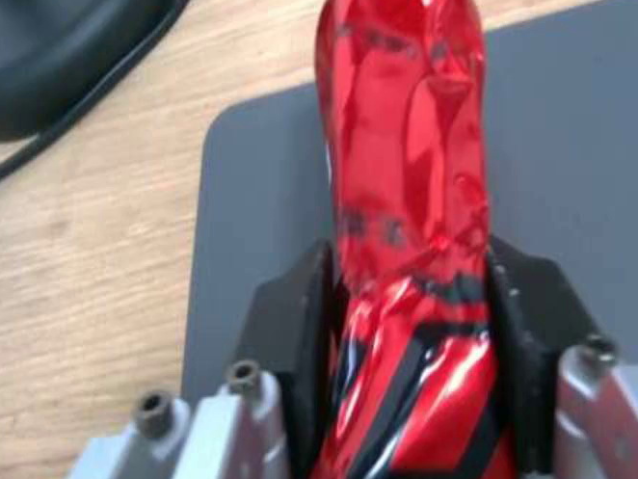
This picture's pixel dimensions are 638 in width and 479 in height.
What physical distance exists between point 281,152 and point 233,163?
0.024m

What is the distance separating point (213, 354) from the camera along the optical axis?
0.604ft

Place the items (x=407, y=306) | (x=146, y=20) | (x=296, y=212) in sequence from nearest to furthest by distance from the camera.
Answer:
1. (x=407, y=306)
2. (x=296, y=212)
3. (x=146, y=20)

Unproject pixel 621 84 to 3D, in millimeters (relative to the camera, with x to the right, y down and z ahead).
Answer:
(121, -47, 176)

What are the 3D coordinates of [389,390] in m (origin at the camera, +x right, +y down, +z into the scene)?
(0.014, 0.023, 0.092)

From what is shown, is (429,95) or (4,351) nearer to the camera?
(429,95)

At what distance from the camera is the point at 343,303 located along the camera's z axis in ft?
0.357

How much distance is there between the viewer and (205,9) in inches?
10.97

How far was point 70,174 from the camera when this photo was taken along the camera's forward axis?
25.3 centimetres

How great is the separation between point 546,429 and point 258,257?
130mm

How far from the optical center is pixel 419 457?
88 millimetres

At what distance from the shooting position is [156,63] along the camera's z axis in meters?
0.270

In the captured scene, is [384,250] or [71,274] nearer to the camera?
[384,250]

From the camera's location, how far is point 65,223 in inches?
9.42

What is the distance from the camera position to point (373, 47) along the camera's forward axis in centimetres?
12.2

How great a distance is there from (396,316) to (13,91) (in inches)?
9.93

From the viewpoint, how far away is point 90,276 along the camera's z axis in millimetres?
220

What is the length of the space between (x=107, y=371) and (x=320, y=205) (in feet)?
0.326

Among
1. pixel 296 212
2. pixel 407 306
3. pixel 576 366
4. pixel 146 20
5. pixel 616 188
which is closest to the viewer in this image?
pixel 576 366

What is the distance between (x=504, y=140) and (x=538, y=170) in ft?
0.055

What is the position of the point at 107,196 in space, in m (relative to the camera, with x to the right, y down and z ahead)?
(-0.103, -0.016, 0.239)

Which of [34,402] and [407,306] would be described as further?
[34,402]

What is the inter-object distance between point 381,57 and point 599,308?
95 millimetres
